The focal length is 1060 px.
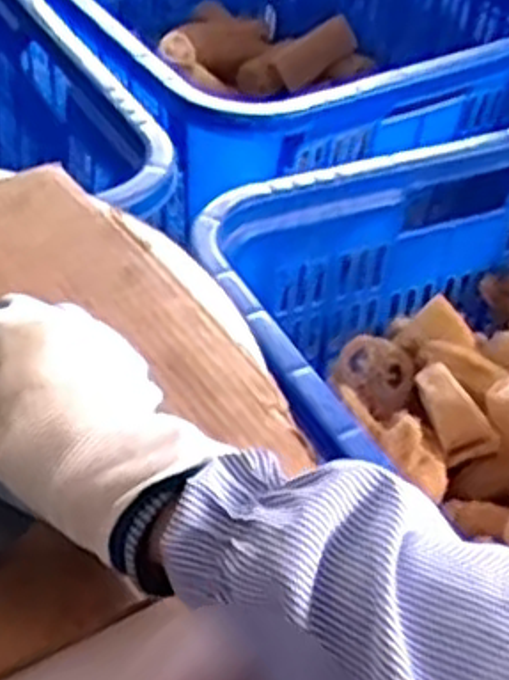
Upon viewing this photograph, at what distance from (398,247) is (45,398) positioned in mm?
630

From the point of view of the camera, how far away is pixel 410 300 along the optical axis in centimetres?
104.8

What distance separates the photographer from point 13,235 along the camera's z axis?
62.8 centimetres

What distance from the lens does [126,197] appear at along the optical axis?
88.4cm

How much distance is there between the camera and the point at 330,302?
39.03 inches

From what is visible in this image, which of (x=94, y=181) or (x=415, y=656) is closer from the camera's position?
(x=415, y=656)

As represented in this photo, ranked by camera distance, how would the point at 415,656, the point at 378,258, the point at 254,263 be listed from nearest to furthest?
1. the point at 415,656
2. the point at 254,263
3. the point at 378,258

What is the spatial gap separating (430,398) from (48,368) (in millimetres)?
472

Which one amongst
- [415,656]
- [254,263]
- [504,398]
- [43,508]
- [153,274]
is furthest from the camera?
[254,263]

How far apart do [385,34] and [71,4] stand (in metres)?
0.666

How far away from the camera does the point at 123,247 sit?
622mm

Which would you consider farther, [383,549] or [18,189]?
[18,189]

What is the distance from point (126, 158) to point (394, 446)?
35.9cm

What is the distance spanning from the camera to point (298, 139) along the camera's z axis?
1041 millimetres

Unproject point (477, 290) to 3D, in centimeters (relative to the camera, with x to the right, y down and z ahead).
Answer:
(22.5, -4.9, 107.7)

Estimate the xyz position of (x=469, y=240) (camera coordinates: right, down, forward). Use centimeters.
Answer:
(20.9, -9.6, 104.7)

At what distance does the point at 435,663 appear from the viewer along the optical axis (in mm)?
338

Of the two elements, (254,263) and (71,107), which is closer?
(254,263)

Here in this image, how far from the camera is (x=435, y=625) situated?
34.6 cm

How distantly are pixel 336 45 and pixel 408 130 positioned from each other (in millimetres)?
417

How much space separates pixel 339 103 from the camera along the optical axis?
3.350 ft

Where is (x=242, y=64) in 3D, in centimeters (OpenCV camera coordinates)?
(-1.9, -41.2, 162.3)

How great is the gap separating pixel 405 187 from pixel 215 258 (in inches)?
9.41
